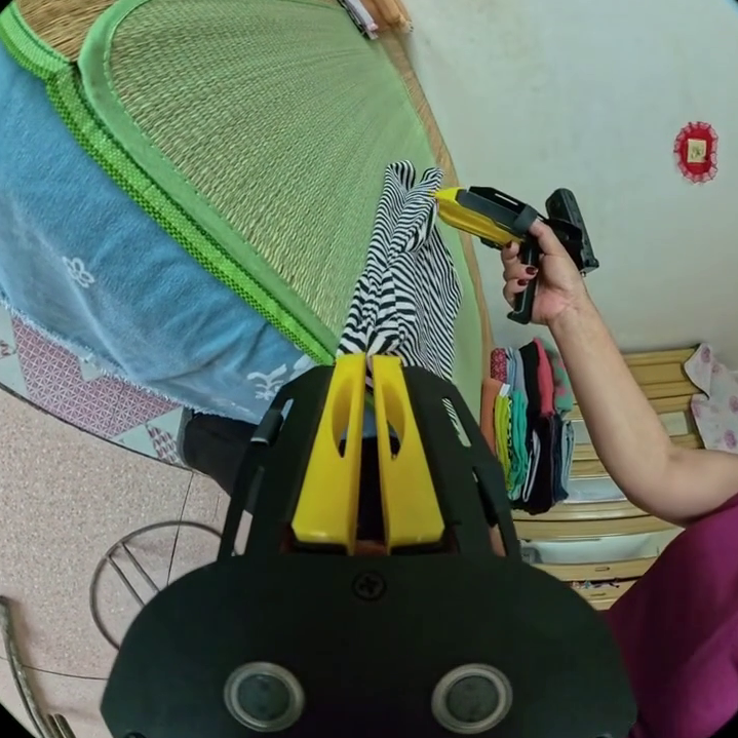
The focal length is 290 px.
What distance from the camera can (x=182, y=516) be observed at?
809mm

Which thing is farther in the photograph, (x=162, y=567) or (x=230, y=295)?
(x=162, y=567)

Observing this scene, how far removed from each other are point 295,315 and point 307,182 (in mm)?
161

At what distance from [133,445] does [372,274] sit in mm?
889

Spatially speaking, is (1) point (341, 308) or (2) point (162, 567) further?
(2) point (162, 567)

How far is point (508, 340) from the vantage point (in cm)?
235.1

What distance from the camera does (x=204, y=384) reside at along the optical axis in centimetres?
31.6

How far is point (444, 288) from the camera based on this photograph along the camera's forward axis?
0.710 m

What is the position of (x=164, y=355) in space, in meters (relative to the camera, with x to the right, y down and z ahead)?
(-0.200, -0.013, 0.241)

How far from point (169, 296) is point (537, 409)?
7.114ft

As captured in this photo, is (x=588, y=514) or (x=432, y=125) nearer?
(x=432, y=125)

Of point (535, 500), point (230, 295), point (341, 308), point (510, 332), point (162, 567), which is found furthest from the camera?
point (510, 332)

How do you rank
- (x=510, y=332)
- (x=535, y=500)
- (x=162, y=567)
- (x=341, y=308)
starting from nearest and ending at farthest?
(x=341, y=308) < (x=162, y=567) < (x=535, y=500) < (x=510, y=332)

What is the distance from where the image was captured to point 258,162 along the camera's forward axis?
20.6 centimetres

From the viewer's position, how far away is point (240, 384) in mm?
295

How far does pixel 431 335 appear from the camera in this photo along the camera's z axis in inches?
23.36

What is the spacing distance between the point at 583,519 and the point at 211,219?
2955mm

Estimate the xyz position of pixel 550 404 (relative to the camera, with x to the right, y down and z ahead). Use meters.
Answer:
(1.297, 0.258, 1.815)

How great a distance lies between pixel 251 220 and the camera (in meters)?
0.202

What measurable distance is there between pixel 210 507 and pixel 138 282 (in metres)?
1.040

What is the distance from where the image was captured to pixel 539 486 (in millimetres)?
1600

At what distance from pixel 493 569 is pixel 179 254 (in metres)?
0.228

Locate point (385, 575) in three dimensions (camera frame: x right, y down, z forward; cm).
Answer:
(0.3, 4.1, 4.9)
